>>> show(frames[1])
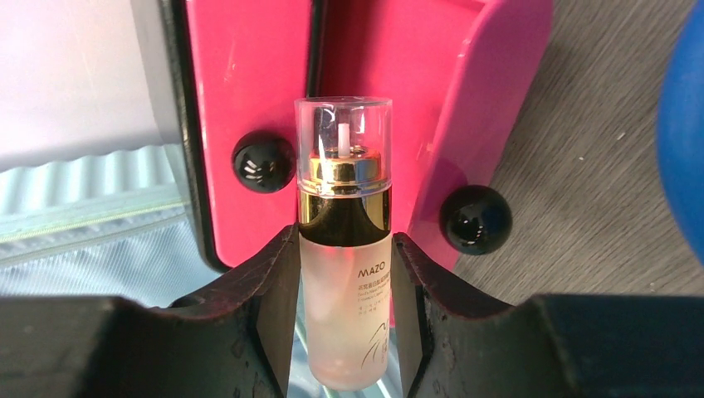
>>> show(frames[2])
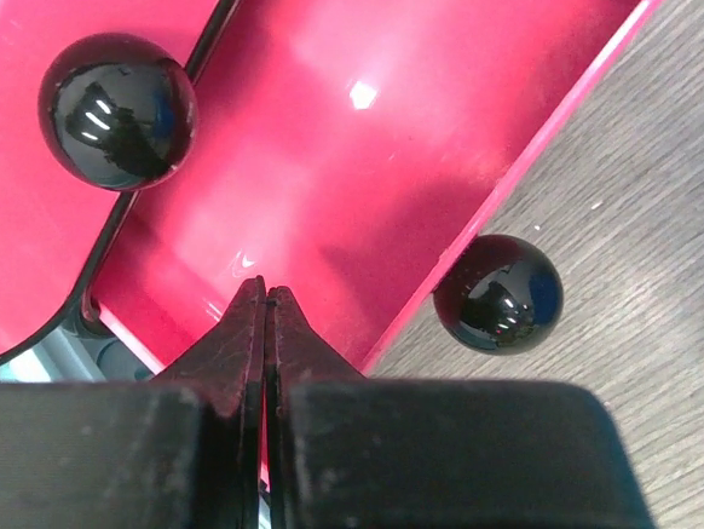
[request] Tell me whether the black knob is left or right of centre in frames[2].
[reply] left
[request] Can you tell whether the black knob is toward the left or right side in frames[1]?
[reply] right
